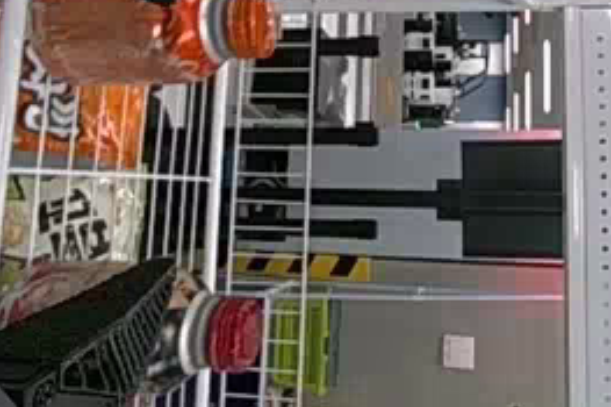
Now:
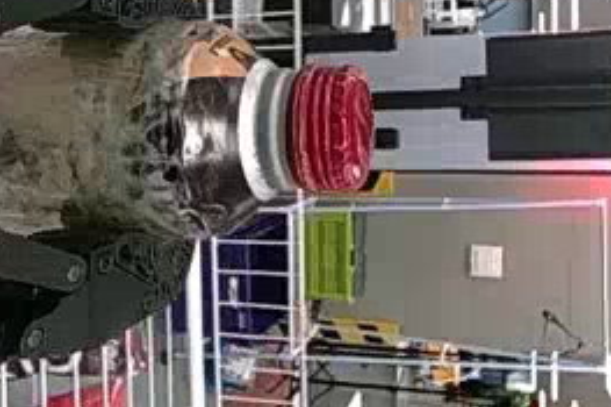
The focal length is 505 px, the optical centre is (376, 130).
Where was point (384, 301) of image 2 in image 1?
[356, 392]
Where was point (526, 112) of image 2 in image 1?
[496, 215]
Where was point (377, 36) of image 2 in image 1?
[361, 131]
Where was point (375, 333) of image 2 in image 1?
out of view
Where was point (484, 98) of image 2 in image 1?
[458, 201]
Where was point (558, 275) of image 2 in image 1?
[528, 369]
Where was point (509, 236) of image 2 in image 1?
[480, 327]
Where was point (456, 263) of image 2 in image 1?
[429, 354]
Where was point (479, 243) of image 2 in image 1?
[452, 333]
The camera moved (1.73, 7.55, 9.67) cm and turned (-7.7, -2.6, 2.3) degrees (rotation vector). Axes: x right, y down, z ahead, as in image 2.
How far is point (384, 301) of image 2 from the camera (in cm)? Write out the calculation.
In image 1: (356, 392)
Lens distortion: small
Corrected for the turn = (356, 392) rotated by (7.7, 2.6, -2.3) degrees = (388, 311)
Shift in y = 311 - 301 = 10 px
Pixels from centre = 311 - 130 = 181 px
Depth = (focal length * move down - pixels from centre * move ahead) / shift = (505 * 7.55 - 181 * 9.67) / 10 = (3812.75 - 1750.27) / 10 = 2062.48 / 10 = 206.2 cm
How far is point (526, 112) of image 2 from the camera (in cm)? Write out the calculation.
In image 1: (496, 215)
Lens distortion: small
Corrected for the turn = (496, 215) rotated by (7.7, 2.6, -2.3) degrees = (521, 142)
Shift in y = 142 - 112 = 30 px
Pixels from centre = 142 - 130 = 12 px
Depth = (focal length * move down - pixels from centre * move ahead) / shift = (505 * 7.55 - 12 * 9.67) / 30 = (3812.75 - 116.04) / 30 = 3696.71 / 30 = 123.2 cm
